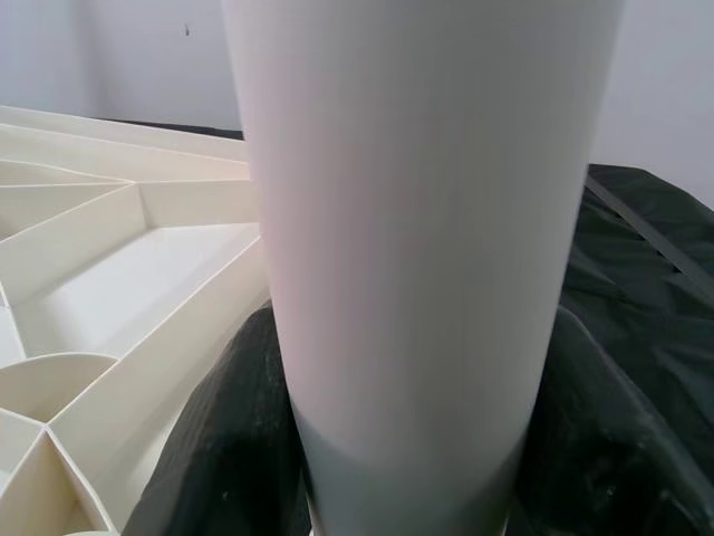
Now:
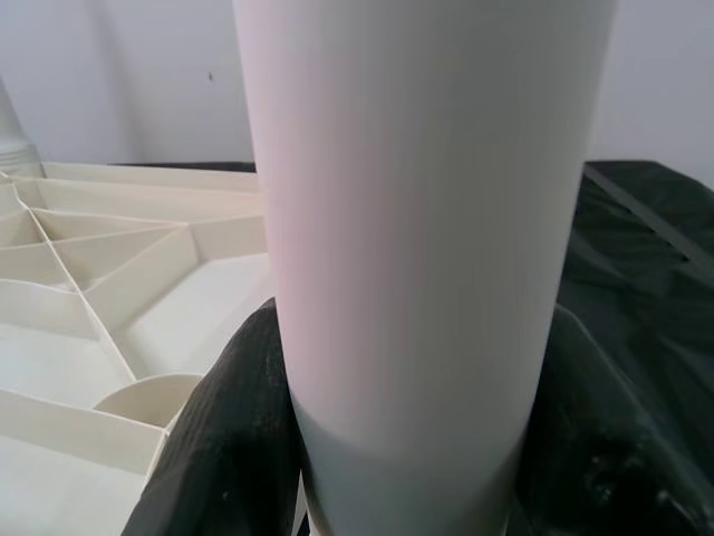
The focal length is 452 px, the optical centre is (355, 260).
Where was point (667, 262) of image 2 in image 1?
[658, 273]
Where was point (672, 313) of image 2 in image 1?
[664, 327]
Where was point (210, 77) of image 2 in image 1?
[186, 32]
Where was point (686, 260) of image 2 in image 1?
[677, 271]
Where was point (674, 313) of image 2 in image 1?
[666, 327]
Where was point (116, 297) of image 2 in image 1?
[37, 257]
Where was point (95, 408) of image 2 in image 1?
out of view
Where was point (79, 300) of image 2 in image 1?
out of view
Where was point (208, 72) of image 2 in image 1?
[184, 26]
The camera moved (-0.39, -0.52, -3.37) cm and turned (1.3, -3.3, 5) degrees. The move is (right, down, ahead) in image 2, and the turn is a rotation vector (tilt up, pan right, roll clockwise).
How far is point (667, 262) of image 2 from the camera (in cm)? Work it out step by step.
Same point in image 1: (658, 273)
Lens distortion: small
Without the rotation = (658, 273) rotated by (-1.3, 3.3, -5) degrees = (698, 255)
Disparity in x = 698 - 667 = 31 px
Pixels from centre = 698 - 355 = 343 px
Depth = (focal length * move right - pixels from centre * move ahead) / disparity = (452 * (-0.39) - 343 * (-3.37)) / 31 = (-176.28 - (-1155.91)) / 31 = 979.63 / 31 = 31.6 cm
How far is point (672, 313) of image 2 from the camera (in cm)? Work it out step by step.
Same point in image 1: (664, 327)
Lens distortion: small
Without the rotation = (664, 327) rotated by (-1.3, 3.3, -5) degrees = (710, 311)
Disparity in x = 710 - 672 = 38 px
Pixels from centre = 710 - 355 = 355 px
Depth = (focal length * move right - pixels from centre * move ahead) / disparity = (452 * (-0.39) - 355 * (-3.37)) / 38 = (-176.28 - (-1196.35)) / 38 = 1020.07 / 38 = 26.8 cm
